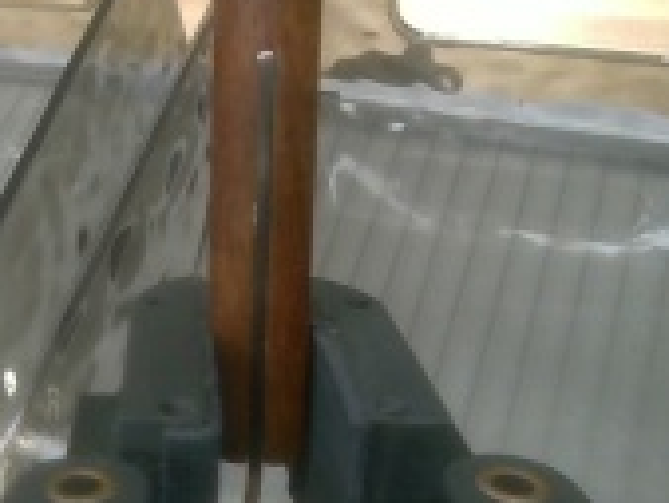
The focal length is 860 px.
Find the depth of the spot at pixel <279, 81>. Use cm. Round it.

8 cm

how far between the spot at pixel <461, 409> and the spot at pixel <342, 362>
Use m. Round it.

0.16 m

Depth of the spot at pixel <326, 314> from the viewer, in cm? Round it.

10 cm

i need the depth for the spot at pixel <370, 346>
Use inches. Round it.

3 in

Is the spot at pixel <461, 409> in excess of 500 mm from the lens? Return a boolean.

false

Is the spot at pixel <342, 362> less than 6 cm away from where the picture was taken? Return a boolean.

false

